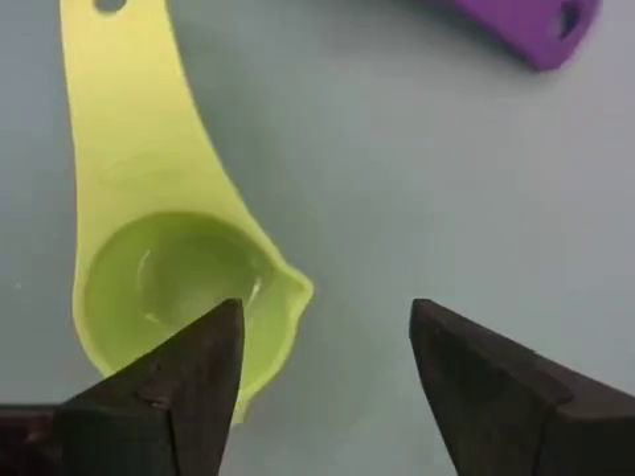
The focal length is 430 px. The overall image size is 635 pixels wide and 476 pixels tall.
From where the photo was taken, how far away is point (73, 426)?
35 millimetres

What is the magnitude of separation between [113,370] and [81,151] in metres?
0.07

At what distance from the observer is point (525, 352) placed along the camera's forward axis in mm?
77

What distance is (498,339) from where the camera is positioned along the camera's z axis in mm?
83

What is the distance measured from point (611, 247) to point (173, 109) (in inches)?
6.69

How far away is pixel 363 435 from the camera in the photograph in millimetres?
190

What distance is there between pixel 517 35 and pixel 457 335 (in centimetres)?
11.0

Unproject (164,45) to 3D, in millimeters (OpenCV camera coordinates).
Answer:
(-45, -56, 123)

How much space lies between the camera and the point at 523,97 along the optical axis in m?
0.16

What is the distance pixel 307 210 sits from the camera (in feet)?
0.53

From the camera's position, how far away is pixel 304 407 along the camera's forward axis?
18.4 centimetres

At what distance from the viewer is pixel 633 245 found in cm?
17.4

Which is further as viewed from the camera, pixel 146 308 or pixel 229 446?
pixel 229 446

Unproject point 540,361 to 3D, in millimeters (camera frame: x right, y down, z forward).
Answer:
(37, 21, 74)

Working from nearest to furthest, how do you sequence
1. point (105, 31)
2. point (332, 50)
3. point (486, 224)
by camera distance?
1. point (105, 31)
2. point (332, 50)
3. point (486, 224)

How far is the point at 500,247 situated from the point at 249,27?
0.403ft

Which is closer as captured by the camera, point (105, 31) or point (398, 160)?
point (105, 31)
